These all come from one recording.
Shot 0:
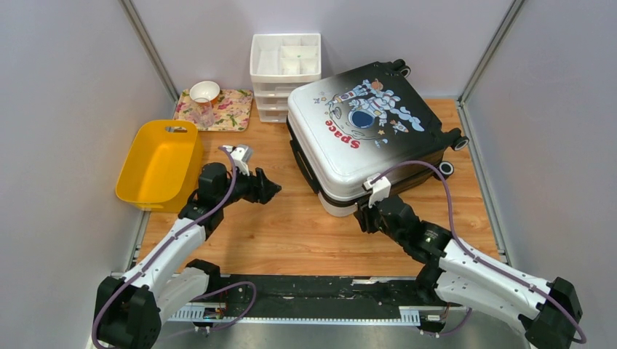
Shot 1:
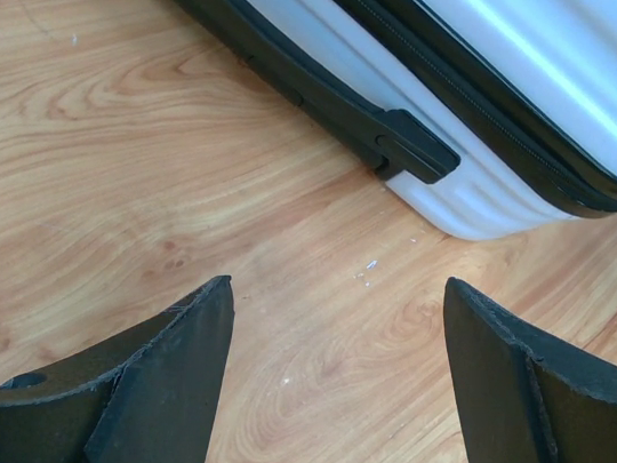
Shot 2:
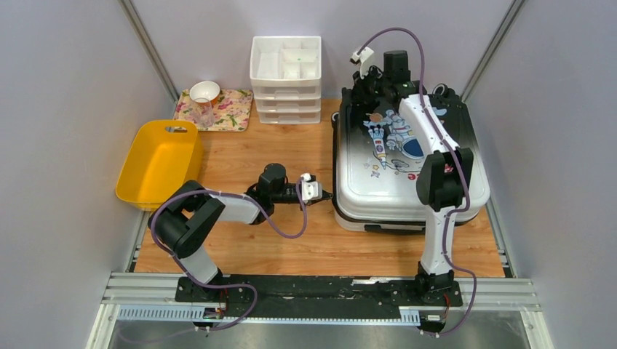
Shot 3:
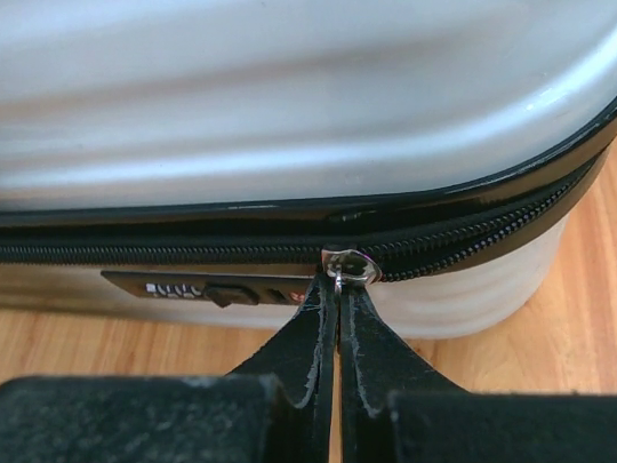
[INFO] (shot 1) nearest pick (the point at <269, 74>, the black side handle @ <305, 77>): the black side handle @ <305, 77>
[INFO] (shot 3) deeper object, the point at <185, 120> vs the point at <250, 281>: the point at <250, 281>
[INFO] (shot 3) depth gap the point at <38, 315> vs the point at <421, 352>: 0.086 metres
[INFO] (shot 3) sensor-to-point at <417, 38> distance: 0.101 metres
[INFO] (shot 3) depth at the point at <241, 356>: 0.257 metres
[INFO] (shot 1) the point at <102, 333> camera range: 0.254 metres
